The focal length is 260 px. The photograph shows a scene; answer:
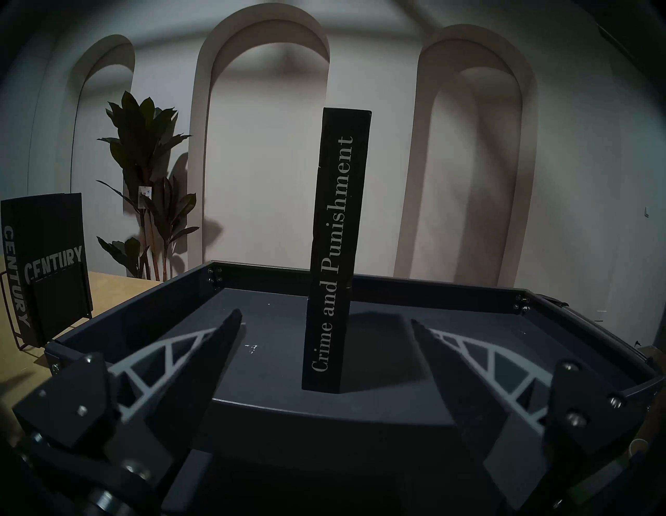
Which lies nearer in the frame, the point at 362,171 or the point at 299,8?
the point at 362,171

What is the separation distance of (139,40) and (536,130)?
262.1cm

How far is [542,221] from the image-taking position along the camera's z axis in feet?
4.584

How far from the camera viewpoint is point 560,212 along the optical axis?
54.29 inches

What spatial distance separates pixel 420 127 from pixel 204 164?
1.429 m

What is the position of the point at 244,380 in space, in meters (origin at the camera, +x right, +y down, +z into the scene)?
(-0.092, 0.132, 0.262)

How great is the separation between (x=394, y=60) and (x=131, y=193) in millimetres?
1654

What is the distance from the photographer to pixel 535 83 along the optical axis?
4.114ft

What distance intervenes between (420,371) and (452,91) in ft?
5.929

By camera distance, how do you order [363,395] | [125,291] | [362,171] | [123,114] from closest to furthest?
[362,171] < [363,395] < [125,291] < [123,114]

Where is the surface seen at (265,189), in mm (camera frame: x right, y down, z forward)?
(-422, -451, 1638)

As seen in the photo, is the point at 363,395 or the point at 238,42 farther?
the point at 238,42

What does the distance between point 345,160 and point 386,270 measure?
4.449 ft

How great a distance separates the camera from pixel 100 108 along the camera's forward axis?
154.1 cm

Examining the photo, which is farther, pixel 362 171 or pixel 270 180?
pixel 270 180

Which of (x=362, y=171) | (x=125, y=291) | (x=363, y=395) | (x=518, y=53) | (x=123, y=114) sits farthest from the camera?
(x=518, y=53)

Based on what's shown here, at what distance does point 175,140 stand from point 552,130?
2.210 meters

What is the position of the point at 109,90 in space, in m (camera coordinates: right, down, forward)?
(-1.685, -1.289, 1.510)

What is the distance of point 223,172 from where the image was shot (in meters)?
1.629

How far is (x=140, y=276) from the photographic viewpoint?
4.584 feet

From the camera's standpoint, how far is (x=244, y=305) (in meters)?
0.444

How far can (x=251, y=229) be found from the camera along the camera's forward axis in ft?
5.571

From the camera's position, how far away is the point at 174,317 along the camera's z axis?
363 mm
